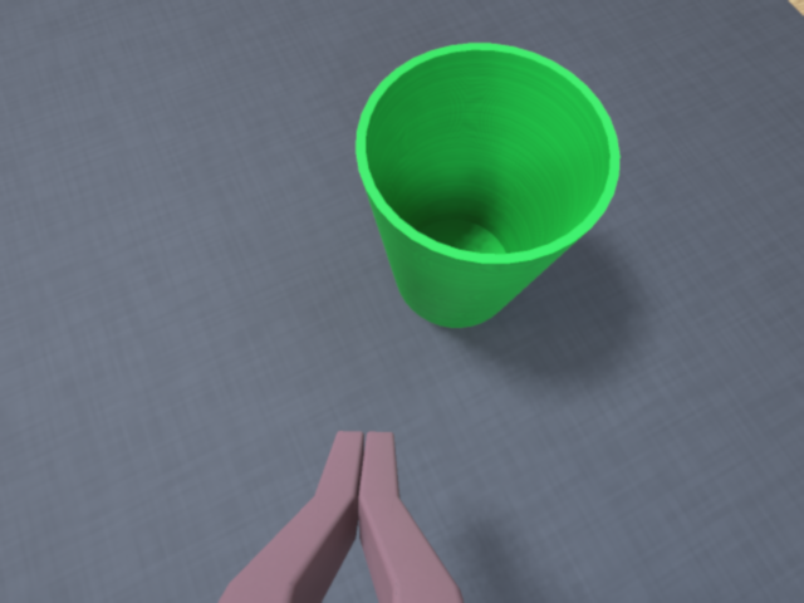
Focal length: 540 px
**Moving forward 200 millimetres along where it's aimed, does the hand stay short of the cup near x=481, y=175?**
no

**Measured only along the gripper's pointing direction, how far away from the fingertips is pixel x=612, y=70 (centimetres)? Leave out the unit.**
22.6

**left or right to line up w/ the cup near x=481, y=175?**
right

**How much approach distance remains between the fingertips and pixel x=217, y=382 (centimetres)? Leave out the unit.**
9.9

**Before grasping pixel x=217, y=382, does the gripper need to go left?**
yes

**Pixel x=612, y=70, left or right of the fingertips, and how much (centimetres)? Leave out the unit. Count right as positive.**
13.1

